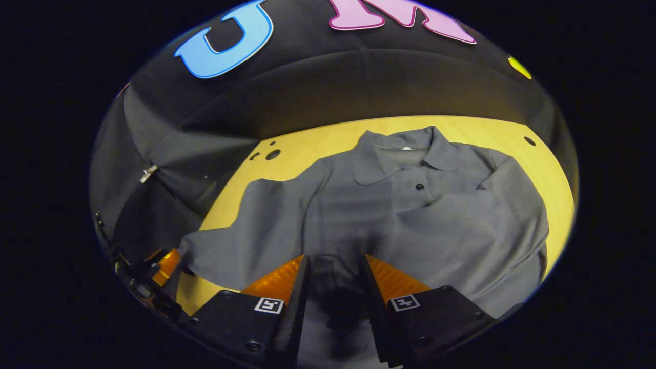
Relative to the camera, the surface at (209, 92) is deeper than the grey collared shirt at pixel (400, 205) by 6cm.
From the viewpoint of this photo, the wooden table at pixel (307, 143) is 46cm away.
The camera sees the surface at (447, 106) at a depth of 33cm.
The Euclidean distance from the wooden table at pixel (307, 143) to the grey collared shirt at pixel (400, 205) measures 34cm.
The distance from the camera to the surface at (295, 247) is 23cm.
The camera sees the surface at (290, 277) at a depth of 10cm.
